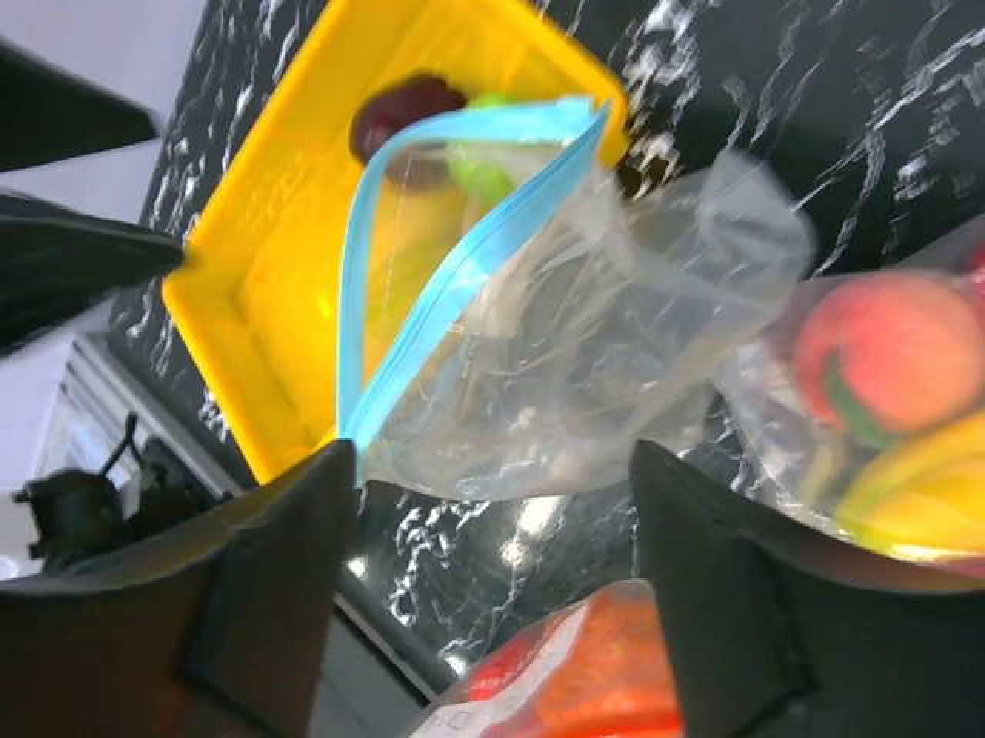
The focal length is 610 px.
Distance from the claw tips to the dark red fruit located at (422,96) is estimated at 32 centimetres.
